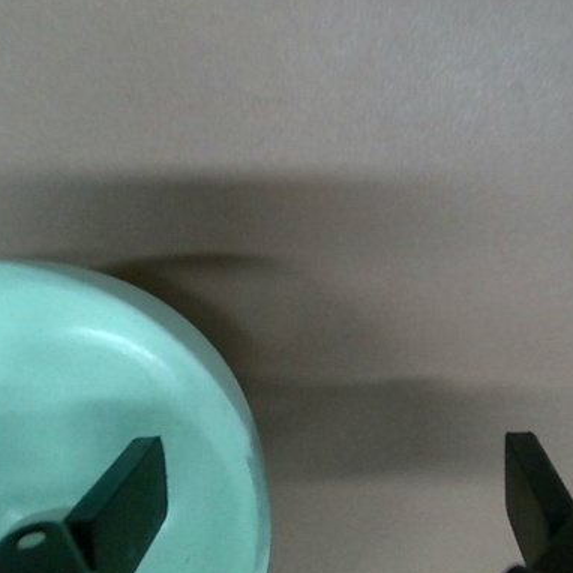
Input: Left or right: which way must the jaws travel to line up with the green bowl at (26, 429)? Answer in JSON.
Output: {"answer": "left"}
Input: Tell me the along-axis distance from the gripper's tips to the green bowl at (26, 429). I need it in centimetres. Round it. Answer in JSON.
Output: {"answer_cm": 2}
